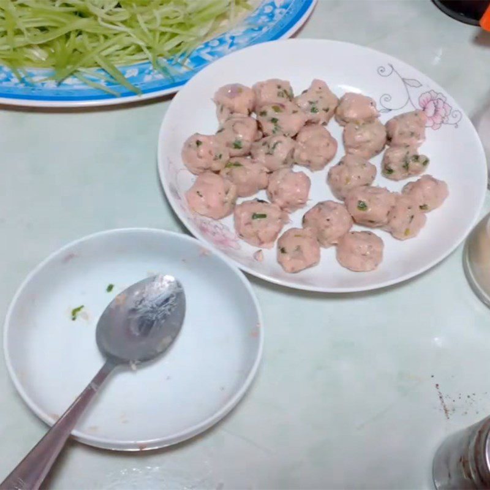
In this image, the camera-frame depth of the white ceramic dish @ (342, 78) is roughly 66.7 cm.
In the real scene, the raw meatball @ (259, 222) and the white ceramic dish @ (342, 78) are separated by 15.9 cm, point to point.
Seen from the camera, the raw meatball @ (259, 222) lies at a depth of 56.8 cm.
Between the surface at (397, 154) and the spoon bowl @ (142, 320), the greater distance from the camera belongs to the surface at (397, 154).
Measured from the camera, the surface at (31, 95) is 61.7 cm away.
